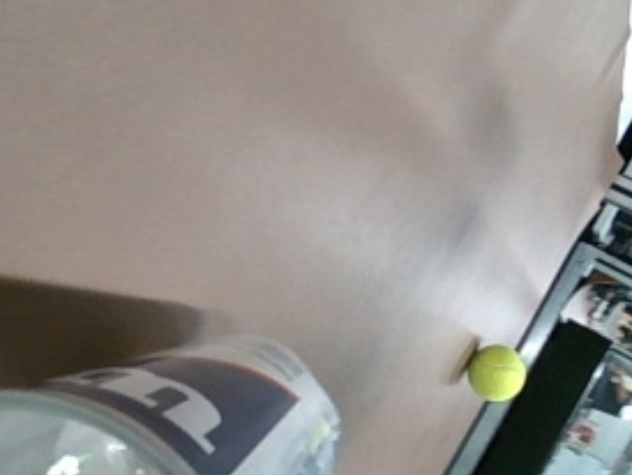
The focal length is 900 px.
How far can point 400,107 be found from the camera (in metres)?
0.42

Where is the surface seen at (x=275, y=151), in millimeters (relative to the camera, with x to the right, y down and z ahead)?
(-15, -31, 327)

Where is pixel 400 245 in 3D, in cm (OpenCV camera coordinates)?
(5.0, 0.5, 54.1)

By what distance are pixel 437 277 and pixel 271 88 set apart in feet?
1.29

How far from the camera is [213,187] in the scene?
29.8 centimetres

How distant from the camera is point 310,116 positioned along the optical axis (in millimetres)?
339

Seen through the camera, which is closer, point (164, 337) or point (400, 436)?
point (164, 337)

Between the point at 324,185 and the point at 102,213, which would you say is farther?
the point at 324,185

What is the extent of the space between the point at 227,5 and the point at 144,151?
0.05 m

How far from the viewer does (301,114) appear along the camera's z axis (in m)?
0.33

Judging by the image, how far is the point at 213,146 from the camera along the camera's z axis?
28.5 centimetres

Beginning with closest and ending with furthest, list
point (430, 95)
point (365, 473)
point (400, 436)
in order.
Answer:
point (430, 95), point (365, 473), point (400, 436)

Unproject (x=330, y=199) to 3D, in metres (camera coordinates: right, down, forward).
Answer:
(0.006, -0.017, 0.401)

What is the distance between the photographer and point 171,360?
0.694 ft

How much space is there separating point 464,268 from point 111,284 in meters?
0.52

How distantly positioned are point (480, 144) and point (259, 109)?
0.32m

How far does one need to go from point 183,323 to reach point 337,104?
0.348 feet

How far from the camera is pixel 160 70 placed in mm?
240

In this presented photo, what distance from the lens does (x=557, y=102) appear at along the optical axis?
0.75m

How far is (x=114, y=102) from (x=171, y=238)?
2.74 inches

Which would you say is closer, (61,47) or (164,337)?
(61,47)

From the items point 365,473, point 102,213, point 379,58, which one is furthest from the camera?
point 365,473

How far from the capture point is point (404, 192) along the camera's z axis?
493 millimetres
